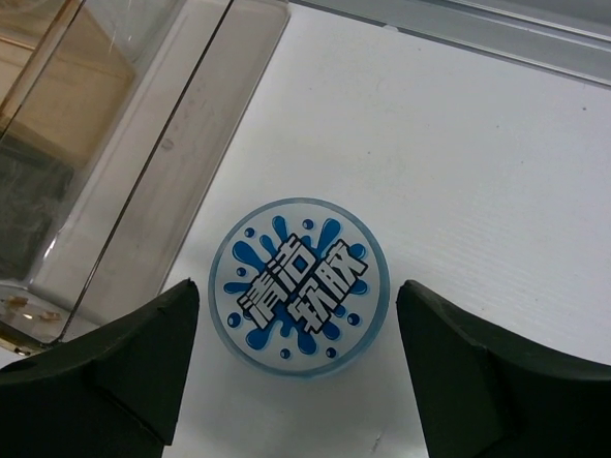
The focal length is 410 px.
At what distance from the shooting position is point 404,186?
216 mm

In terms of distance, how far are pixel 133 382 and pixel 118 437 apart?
0.038ft

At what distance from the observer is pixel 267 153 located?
9.17 inches

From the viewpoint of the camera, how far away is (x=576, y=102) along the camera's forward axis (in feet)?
0.710

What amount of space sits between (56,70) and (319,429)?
21.7 centimetres

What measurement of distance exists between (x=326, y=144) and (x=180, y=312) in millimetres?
136

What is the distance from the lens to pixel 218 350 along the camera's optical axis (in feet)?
0.673

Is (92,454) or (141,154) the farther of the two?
(141,154)

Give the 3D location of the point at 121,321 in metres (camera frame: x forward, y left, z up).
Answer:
(0.105, 0.048, -0.024)

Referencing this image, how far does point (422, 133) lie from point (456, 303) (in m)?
0.093

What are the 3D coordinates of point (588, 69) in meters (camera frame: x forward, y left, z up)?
(0.230, -0.161, 0.091)

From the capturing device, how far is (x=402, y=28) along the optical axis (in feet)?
0.826

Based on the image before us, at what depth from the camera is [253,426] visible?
0.633 feet

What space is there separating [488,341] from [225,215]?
16.3 centimetres

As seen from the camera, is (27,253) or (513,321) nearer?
(513,321)

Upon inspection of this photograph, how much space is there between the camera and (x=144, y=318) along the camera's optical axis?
0.105 m

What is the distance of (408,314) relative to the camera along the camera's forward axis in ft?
0.449

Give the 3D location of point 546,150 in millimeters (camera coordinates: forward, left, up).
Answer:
(211, -126, 41)

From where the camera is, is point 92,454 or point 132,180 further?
point 132,180

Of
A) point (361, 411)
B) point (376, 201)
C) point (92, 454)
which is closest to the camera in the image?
point (92, 454)

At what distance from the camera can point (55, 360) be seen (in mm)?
79

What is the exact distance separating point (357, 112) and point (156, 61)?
0.135 m

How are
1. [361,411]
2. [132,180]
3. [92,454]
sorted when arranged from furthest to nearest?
1. [132,180]
2. [361,411]
3. [92,454]
